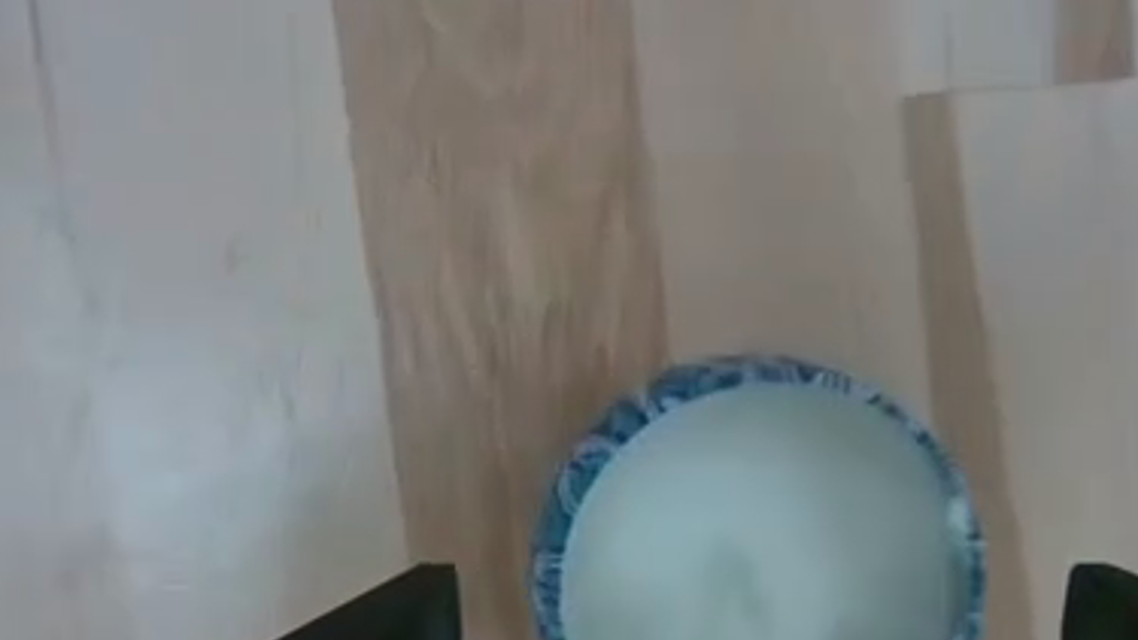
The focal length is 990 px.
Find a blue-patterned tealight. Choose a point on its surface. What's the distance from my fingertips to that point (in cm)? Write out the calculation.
Where the fingertips would meet: at (770, 617), depth ≈ 11.0 cm
Blue-patterned tealight: at (760, 574), depth ≈ 13.3 cm
Ahead = object depth - fingertip depth = 13.3 - 11.0 = 2.3 cm
Right of the fingertips ≈ 0.1 cm
Down from the fingertips ≈ -0.2 cm
Distance = sqrt(ahead^2 + right^2 + down^2) = sqrt(2.3^2 + 0.1^2 + (-0.2)^2) = 2.3 cm
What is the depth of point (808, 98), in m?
0.163
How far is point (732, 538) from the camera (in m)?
0.133
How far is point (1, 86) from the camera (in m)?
0.147
